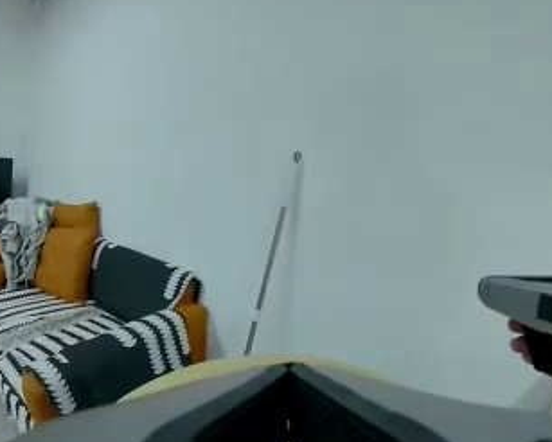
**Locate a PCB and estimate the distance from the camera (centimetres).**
I can't see the PCB here.

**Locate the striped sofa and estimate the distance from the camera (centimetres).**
(x=83, y=324), 94.6 cm

